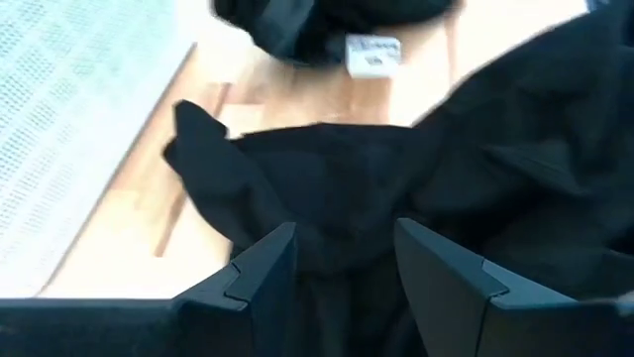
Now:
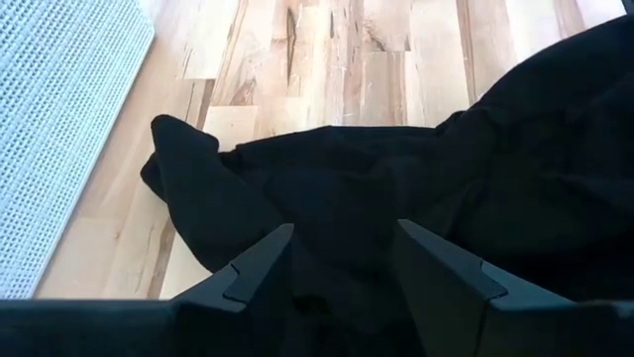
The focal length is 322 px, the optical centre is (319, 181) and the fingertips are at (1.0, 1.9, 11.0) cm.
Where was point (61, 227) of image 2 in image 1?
[96, 197]
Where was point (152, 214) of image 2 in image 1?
[168, 187]
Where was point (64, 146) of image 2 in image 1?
[106, 133]
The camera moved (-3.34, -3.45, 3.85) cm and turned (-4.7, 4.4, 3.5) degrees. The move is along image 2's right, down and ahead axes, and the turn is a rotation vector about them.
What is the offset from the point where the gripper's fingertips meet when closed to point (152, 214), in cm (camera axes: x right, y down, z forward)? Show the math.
Same point in image 1: (168, 187)
Lens distortion: small
Corrected for the turn = (168, 187) rotated by (4.7, -4.4, -3.5) degrees = (136, 171)
Shift in y = 171 - 214 = -43 px
Pixels from centre = 171 - 181 = -10 px
Depth = (focal length × move down - pixels from centre × move ahead) / shift = (322 × (-3.45) - (-10) × 3.85) / (-43) = (-1110.9 - (-38.5)) / (-43) = -1072.4 / (-43) = 24.9 cm
Right of the camera ≈ -13.1 cm
Down from the camera ≈ 2.6 cm
Offset = (right, down, depth) - fingertips = (-13.1, 2.6, 24.9) - (1.0, 1.9, 11.0) = (-14.1, 0.7, 13.9) cm
Between the fingers? no
